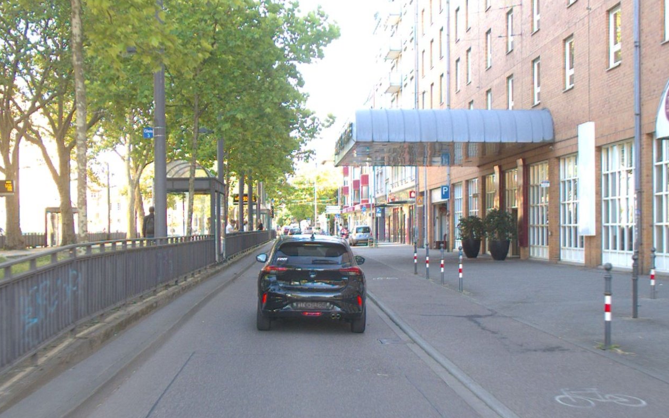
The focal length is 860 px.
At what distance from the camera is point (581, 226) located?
28999 millimetres

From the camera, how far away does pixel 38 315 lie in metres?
7.76

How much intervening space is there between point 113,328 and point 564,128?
2389 cm

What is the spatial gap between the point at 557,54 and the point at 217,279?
52.8 feet

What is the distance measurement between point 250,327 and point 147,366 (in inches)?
158

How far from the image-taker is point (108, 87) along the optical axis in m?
22.0

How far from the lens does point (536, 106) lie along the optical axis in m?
34.6

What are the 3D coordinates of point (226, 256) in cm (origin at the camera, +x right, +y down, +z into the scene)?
(-369, 155, 2913)

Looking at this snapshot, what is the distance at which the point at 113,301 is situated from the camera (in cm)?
1102

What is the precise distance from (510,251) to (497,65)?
8.38 metres

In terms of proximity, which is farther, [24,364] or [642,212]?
[642,212]

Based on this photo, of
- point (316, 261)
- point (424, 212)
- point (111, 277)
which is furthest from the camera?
point (424, 212)

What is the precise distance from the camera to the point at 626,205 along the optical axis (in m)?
26.3

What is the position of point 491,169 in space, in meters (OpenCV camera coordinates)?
(7.59, -1.81, 41.89)

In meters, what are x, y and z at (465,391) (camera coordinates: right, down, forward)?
(1.29, 1.71, 8.46)

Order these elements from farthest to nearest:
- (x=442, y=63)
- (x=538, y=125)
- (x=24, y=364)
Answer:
(x=442, y=63) > (x=538, y=125) > (x=24, y=364)

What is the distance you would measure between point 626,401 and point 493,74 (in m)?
34.9

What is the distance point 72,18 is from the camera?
12293 millimetres

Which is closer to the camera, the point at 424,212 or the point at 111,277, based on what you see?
the point at 111,277

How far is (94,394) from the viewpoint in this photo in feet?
24.1

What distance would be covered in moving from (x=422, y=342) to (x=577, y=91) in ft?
64.9

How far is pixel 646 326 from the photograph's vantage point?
12.8 metres
